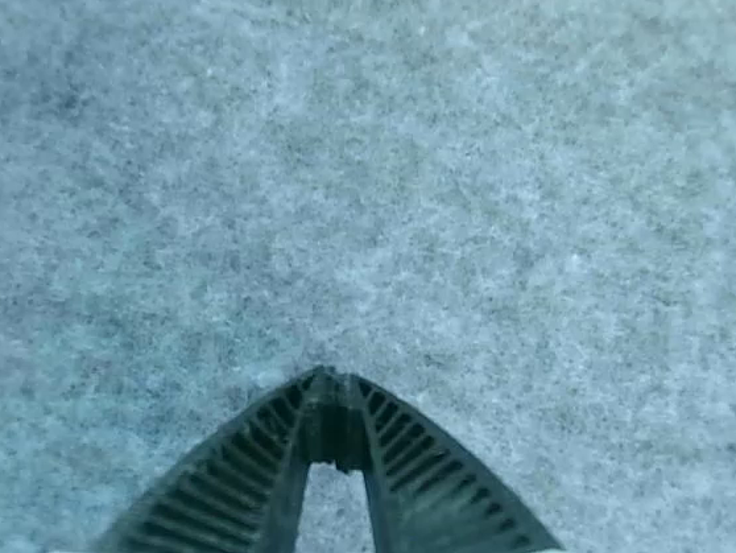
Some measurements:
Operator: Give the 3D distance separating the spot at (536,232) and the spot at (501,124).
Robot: approximately 2.9cm
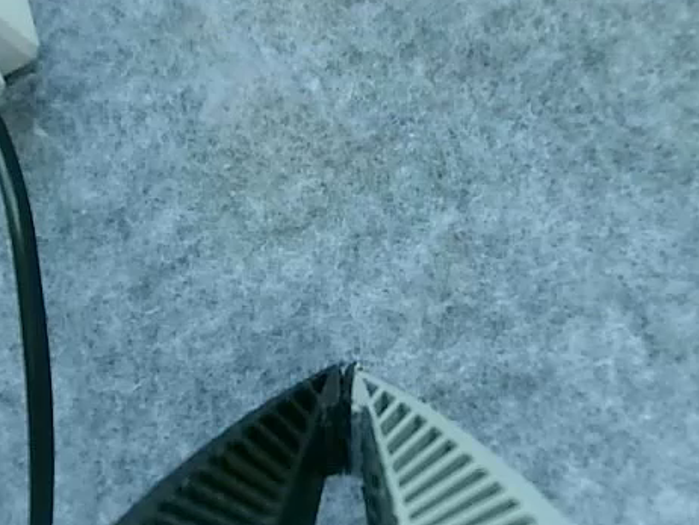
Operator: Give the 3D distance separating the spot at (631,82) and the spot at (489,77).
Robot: approximately 2.5cm
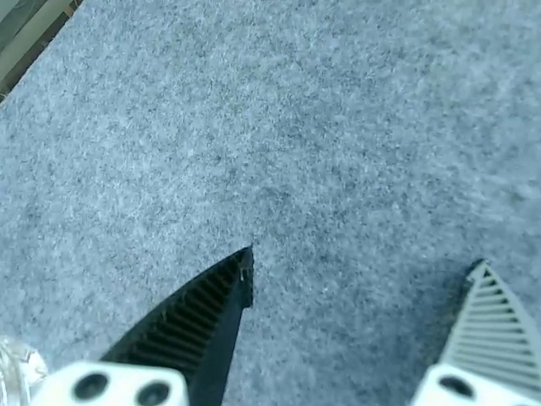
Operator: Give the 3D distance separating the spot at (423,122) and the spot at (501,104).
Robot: approximately 2.4cm
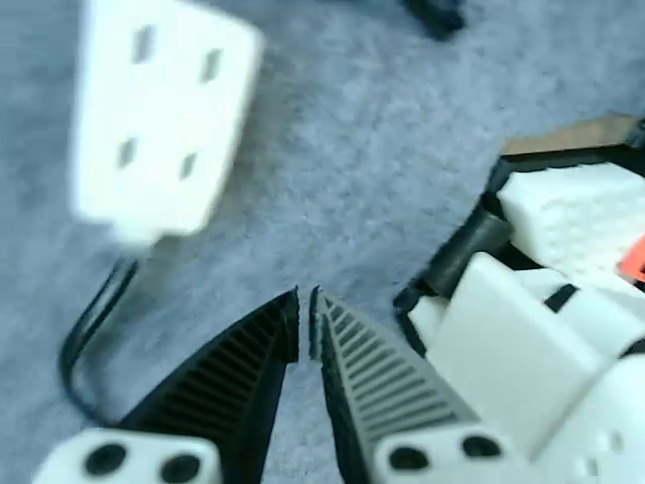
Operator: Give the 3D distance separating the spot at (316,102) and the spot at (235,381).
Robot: approximately 7.0cm
